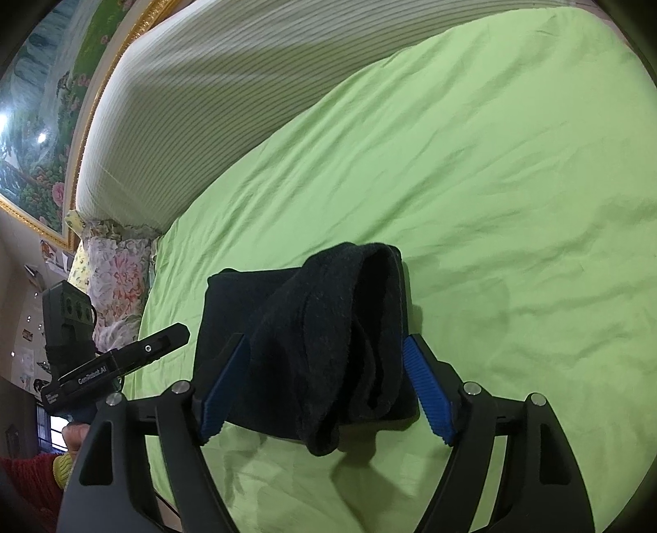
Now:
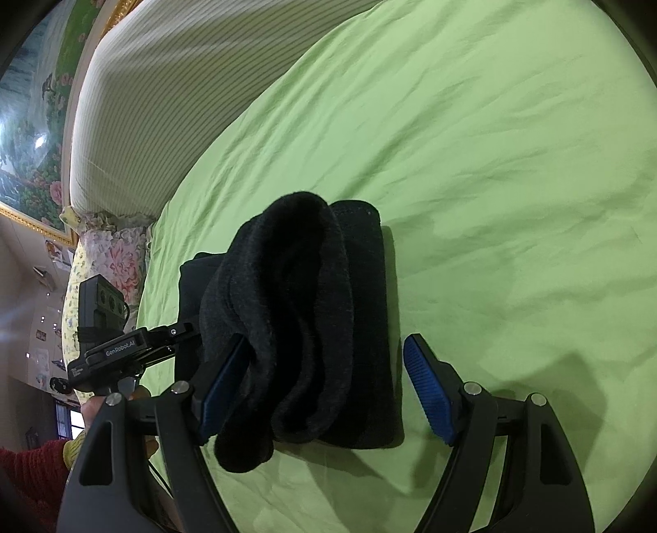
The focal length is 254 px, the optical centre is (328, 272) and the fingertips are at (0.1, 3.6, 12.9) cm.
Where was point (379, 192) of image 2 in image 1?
[395, 235]
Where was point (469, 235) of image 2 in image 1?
[462, 271]
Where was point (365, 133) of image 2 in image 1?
[384, 183]
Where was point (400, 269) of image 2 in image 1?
[413, 294]
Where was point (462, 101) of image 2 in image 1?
[464, 165]
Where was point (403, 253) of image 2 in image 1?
[415, 283]
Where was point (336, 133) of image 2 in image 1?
[358, 178]
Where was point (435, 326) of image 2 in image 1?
[438, 335]
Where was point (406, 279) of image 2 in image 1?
[417, 301]
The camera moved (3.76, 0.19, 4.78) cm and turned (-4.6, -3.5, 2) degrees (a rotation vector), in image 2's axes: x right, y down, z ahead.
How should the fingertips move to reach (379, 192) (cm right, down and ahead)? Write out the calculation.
Same point in image 1: (395, 235)
Lens distortion: small
With the camera's turn undone = (395, 235) rotated by (4.6, 3.5, -2) degrees = (411, 210)
Shift in x = 411 - 379 = 32 px
Pixels from centre = 411 - 328 = 83 px
Depth = (focal length · move right - pixels from centre · move ahead) / shift = (254 · 3.76 - 83 · 4.78) / 32 = (955.04 - 396.74) / 32 = 558.3 / 32 = 17.4 cm
Right of the camera ≈ 3.7 cm
Down from the camera ≈ -5.7 cm
Offset = (right, down, depth) - fingertips = (3.7, -5.7, 17.4) - (0.1, 3.6, 12.9) = (3.6, -9.3, 4.5) cm
Is that point where the fingertips would close? no
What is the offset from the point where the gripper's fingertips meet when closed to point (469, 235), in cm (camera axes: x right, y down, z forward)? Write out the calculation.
Same point in image 1: (462, 271)
Lens distortion: too large to triangulate
Depth by eye ≈ 11.9 cm
Right of the camera ≈ 7.5 cm
Down from the camera ≈ -1.9 cm
Offset = (right, down, depth) - fingertips = (7.5, -1.9, 11.9) - (0.1, 3.6, 12.9) = (7.4, -5.5, -1.0) cm
Is that point where the fingertips would close? no
